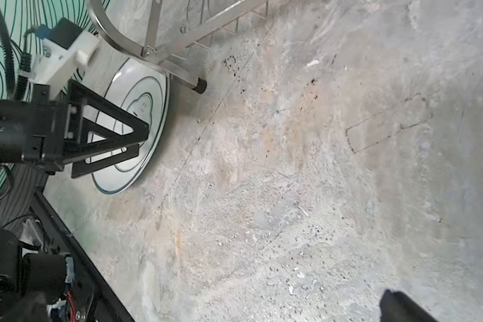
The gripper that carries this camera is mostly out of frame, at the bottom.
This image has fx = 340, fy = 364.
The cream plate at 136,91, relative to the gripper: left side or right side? Left.
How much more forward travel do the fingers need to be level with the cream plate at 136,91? Roughly 0.420 m.
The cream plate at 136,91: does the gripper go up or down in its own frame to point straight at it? Down.
